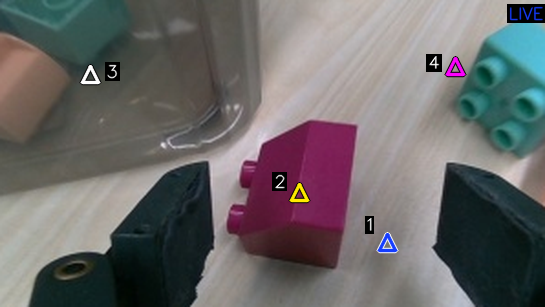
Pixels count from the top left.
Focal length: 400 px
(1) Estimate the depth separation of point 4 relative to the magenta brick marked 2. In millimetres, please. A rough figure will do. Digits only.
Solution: 56
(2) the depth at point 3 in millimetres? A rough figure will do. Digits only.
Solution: 168
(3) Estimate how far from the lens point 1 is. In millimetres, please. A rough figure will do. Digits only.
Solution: 122
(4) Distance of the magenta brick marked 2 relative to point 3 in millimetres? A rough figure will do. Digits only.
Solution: 113
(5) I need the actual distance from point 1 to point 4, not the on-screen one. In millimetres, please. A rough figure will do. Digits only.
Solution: 82
